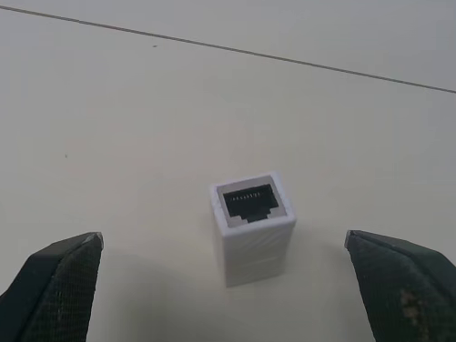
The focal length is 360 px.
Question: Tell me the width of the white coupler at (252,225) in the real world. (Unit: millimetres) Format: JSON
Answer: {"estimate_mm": 22}

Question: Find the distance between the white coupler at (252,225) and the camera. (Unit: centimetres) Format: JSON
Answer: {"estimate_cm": 9.8}

